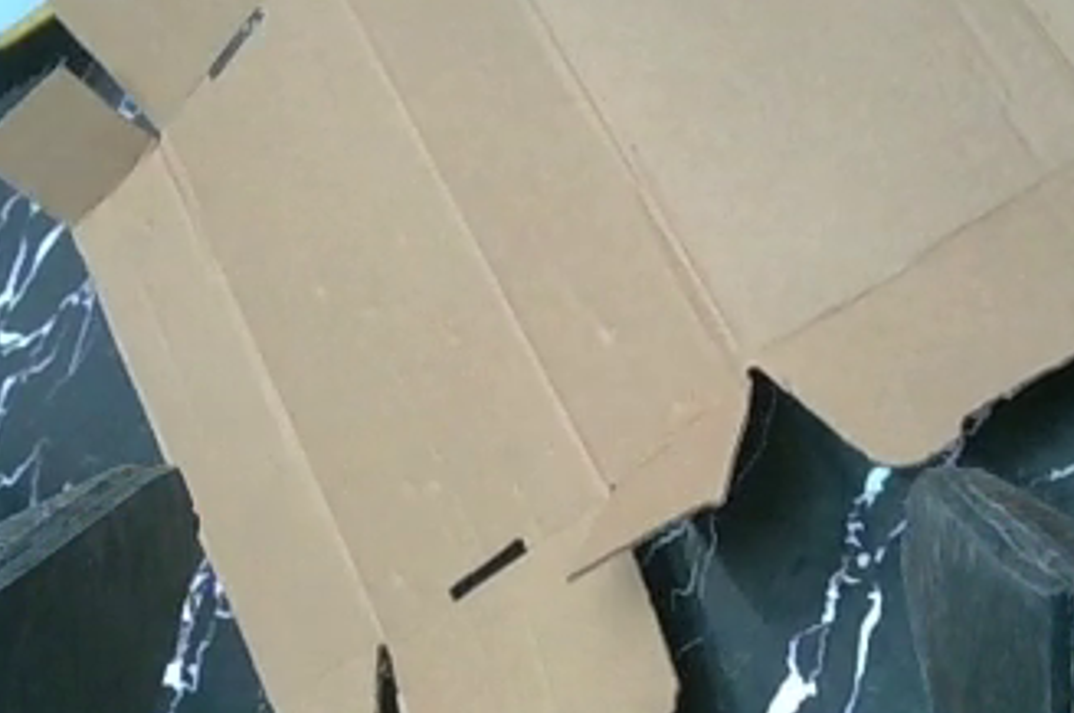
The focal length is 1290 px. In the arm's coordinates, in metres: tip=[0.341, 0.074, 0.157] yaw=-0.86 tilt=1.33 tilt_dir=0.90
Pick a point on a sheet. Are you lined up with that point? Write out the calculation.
Sheet: pixel (672, 44)
Spot straight below the gripper: (987, 648)
Gap right in the picture ≈ -0.048 m
Gap up in the picture ≈ 0.145 m
Picture right, in the arm's axes = (cos(yaw), sin(yaw)) = (cos(-0.86), sin(-0.86)) = (0.652, -0.758)
Picture up, in the arm's axes = (-sin(yaw), cos(yaw)) = (0.758, 0.652)
Move = gap right × picture right + gap up × picture up = -0.048 × (0.652, -0.758) + 0.145 × (0.758, 0.652) = (0.079, 0.131) m
New position = tip + move = (0.341, 0.074) + (0.079, 0.131) = (0.420, 0.205) m
Length of the move = √(0.079² + 0.131²) = 0.153 m
Lined up (within 0.02 m)? 0.153 ≥ 0.02, so no
